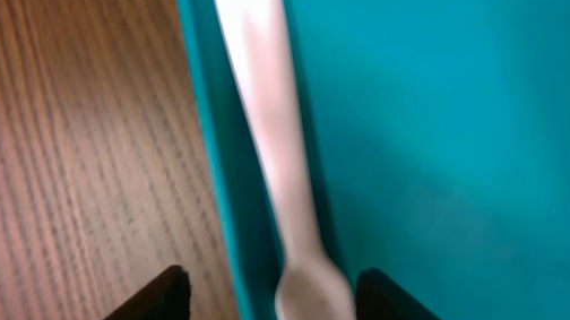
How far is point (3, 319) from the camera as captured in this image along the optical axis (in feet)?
0.50

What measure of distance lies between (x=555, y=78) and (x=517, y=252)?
5.8 cm

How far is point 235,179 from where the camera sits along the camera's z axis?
0.404 feet

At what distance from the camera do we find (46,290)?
0.15m

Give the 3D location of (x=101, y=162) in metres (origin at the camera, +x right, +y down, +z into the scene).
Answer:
(-0.073, 0.001, 0.143)

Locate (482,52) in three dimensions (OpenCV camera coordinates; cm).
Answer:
(6.5, -3.5, 12.2)

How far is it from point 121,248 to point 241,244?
0.183ft

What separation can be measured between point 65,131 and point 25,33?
44 millimetres

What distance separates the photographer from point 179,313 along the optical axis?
0.09 metres

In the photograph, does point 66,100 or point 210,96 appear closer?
point 210,96

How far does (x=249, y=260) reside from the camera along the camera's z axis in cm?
12.3

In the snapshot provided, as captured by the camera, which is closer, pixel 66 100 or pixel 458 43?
pixel 458 43

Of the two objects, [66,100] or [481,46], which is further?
[66,100]

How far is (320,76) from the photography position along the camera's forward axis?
12.8 cm

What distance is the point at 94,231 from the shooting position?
0.14 m

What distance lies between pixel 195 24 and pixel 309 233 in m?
0.08

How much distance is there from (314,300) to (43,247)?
0.370 feet

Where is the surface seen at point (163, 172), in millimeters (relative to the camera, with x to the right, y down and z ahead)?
(-47, 5, 140)

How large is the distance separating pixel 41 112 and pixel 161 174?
0.188 feet

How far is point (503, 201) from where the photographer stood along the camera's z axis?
124 mm

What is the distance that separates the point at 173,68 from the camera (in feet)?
0.45
